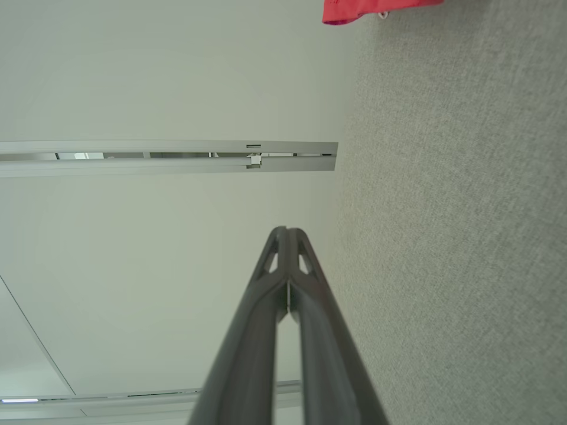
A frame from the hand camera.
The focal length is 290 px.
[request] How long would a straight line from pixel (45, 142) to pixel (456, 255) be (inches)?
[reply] 27.3 in.
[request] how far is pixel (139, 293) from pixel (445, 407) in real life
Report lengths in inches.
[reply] 29.5 in.
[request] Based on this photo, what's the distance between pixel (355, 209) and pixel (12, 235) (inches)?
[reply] 29.8 in.
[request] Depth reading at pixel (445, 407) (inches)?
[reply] 7.4 in.
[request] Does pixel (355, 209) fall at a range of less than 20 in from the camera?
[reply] Yes.
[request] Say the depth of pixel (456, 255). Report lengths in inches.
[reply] 6.8 in.
